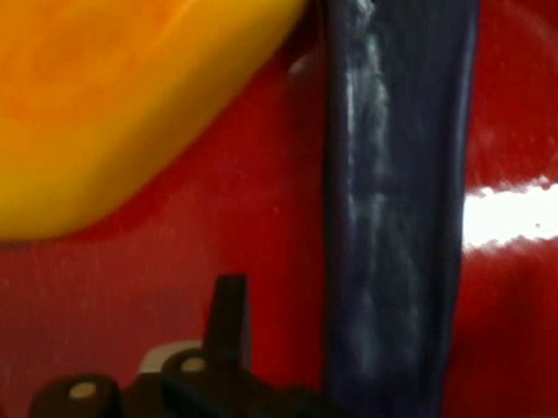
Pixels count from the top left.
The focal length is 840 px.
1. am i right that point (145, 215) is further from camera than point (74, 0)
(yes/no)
Yes.
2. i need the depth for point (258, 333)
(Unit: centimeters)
Around 22.6cm.
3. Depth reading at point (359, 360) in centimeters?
Around 19.6cm.
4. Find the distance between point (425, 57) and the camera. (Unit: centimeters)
Around 18.9cm.
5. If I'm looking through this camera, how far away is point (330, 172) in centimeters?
Around 19.7cm.
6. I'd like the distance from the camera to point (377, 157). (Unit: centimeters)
Around 19.1cm.
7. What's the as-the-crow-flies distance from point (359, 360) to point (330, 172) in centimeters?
Around 4.4cm.
